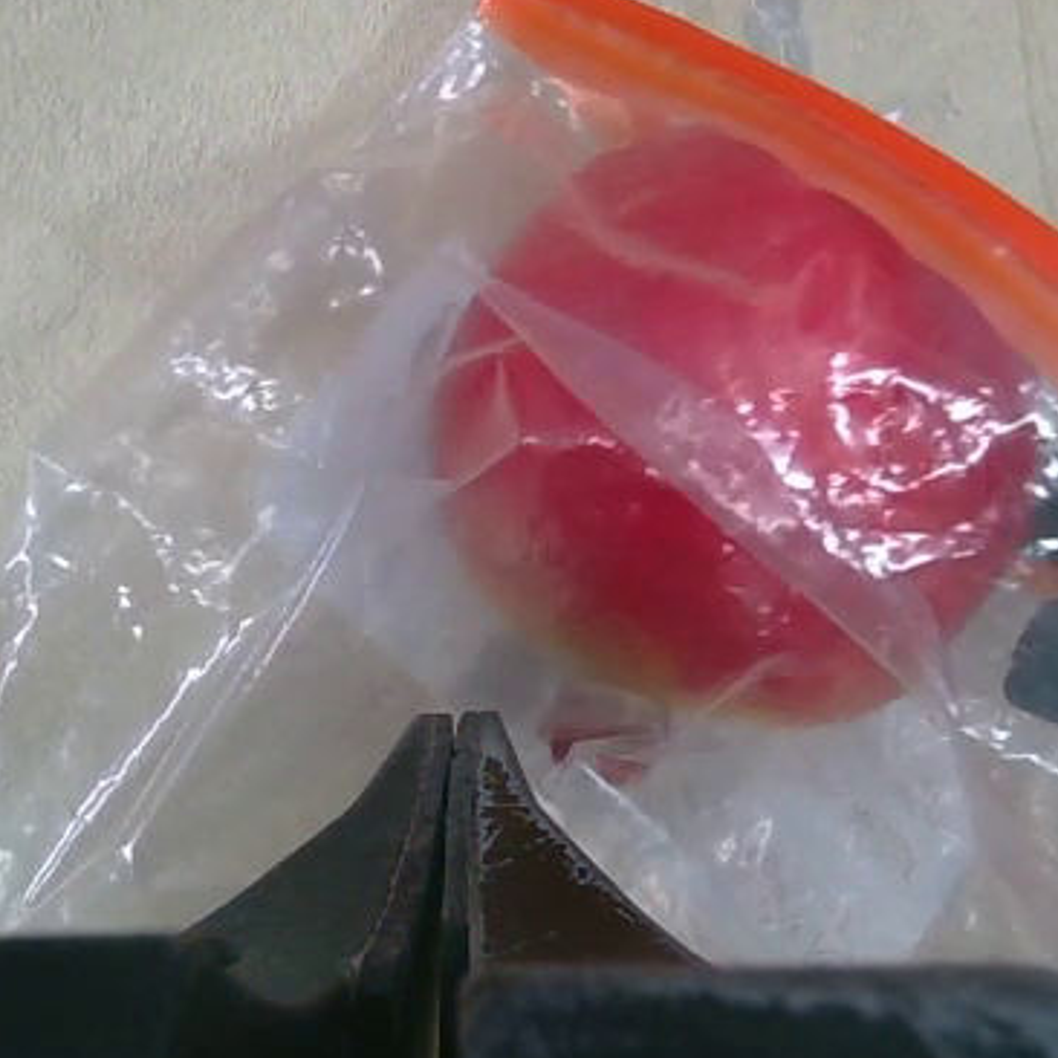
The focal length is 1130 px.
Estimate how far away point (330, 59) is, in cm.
16.4
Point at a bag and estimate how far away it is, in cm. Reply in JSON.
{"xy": [640, 409], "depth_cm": 12.1}
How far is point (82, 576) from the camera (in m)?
0.150
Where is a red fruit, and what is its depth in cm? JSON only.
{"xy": [854, 377], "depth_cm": 11.8}
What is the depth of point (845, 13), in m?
0.197
